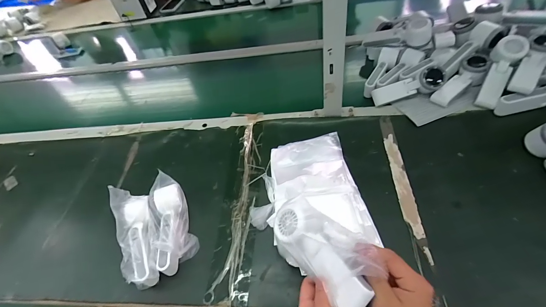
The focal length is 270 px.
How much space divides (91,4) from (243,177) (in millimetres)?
1575

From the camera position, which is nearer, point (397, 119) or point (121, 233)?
point (121, 233)

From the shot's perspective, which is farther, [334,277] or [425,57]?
[425,57]

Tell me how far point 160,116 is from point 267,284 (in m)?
2.191

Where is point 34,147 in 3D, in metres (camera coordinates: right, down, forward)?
(-0.659, -0.015, 0.744)

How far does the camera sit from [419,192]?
21.76 inches

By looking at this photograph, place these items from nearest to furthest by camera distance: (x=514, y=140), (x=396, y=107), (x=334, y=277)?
(x=334, y=277)
(x=514, y=140)
(x=396, y=107)

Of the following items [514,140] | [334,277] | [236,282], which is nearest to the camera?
[334,277]

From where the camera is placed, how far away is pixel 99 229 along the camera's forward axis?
0.603m

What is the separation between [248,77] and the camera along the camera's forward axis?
206.3 cm

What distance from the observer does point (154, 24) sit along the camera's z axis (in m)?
1.258

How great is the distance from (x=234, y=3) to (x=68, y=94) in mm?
1523

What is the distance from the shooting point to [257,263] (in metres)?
0.462

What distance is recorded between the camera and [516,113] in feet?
1.795

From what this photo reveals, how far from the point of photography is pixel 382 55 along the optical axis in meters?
0.703

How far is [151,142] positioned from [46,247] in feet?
1.027

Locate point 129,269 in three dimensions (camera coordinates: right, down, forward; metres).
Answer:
(-0.239, 0.194, 0.450)

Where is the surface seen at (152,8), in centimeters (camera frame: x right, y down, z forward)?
(-55.3, -66.3, 123.8)

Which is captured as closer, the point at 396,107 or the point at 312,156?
the point at 312,156

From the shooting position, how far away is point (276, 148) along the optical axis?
1.909 ft

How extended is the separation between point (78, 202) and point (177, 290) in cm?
35.8

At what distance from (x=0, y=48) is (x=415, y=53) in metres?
1.628

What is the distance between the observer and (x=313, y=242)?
333mm
